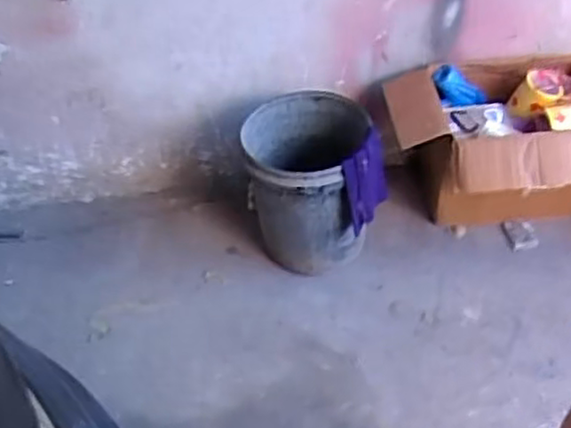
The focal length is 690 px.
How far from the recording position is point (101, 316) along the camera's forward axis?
174.6 cm

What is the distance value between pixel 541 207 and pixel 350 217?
0.612 metres

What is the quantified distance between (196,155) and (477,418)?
109.1 centimetres

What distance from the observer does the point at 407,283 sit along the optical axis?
5.842ft

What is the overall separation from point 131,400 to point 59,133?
2.651 feet

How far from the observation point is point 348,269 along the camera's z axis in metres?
1.824

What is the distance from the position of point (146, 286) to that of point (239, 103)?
1.888 ft

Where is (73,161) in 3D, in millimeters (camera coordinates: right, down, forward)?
(-618, -154, 2020)

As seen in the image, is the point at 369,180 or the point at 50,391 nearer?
the point at 50,391

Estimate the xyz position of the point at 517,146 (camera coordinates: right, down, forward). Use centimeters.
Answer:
(55.6, -16.1, 162.8)

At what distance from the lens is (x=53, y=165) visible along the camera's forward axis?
2025mm

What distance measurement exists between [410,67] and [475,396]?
0.906 m

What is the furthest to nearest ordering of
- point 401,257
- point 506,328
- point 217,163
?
point 217,163, point 401,257, point 506,328

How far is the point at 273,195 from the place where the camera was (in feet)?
5.240

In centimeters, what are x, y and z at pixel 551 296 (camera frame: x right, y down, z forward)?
(65.9, 20.3, 167.7)

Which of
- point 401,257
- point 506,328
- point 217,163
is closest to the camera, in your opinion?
point 506,328

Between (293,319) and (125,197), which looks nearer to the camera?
(293,319)

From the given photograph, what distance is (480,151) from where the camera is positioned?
161.8 centimetres

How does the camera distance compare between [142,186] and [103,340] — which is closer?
[103,340]

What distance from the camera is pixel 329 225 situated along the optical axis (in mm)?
1673

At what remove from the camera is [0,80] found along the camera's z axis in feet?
5.932

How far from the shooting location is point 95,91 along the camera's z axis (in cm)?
184.8

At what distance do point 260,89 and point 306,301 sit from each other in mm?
630
